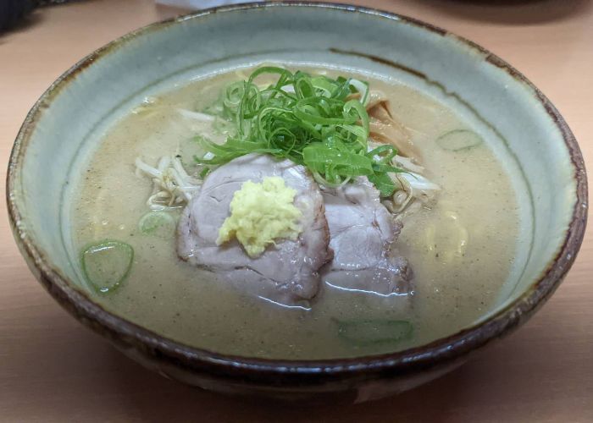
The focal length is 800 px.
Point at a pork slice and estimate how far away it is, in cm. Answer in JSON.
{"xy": [279, 259], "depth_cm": 27.9}
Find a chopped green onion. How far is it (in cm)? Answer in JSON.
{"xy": [303, 127], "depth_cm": 30.3}
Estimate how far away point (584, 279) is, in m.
0.323
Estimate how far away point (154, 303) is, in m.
0.280
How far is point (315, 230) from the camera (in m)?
0.280
